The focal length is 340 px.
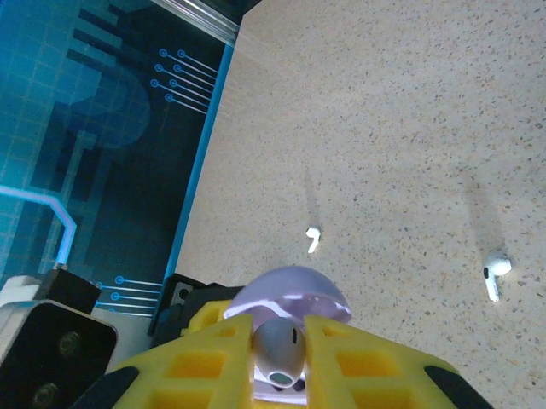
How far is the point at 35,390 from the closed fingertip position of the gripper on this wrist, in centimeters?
9.1

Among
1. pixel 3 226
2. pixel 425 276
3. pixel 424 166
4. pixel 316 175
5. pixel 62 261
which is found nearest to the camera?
pixel 425 276

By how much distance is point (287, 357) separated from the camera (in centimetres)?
8.2

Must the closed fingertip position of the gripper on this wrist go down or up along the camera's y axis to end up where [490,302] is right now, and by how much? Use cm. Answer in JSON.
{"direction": "down", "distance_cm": 3.2}

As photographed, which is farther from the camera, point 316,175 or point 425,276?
point 316,175

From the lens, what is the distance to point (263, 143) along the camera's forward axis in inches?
21.67

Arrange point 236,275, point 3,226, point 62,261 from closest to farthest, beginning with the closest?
point 236,275
point 3,226
point 62,261

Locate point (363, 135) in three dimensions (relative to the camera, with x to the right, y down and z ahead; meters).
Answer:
(0.100, -0.081, 0.375)

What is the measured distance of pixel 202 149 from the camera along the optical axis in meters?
0.807

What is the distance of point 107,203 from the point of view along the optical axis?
71.5 centimetres

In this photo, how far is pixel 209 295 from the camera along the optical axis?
0.151 metres

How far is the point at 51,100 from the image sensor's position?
646mm

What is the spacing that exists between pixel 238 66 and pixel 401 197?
0.540 m

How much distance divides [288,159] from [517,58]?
0.924 ft

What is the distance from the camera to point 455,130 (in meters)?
0.287

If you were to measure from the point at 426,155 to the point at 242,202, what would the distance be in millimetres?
318

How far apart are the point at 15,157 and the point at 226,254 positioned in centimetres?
44.6

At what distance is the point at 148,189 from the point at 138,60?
28.6 cm

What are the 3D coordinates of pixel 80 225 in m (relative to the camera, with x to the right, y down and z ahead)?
(-0.402, 0.036, 0.688)

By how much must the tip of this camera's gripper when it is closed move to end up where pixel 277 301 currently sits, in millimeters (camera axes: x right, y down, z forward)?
(0, -6, 10)

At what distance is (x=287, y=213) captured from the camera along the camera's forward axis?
1.483 ft

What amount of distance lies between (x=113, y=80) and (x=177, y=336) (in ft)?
2.343

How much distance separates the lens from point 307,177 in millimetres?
435

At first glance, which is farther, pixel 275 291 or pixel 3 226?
pixel 3 226

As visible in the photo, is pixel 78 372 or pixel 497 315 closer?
pixel 78 372

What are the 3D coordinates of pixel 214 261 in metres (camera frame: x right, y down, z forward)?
(-0.105, 0.093, 0.585)

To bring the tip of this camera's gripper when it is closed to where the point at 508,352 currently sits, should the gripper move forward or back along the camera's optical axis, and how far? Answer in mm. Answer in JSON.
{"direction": "forward", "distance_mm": 127}
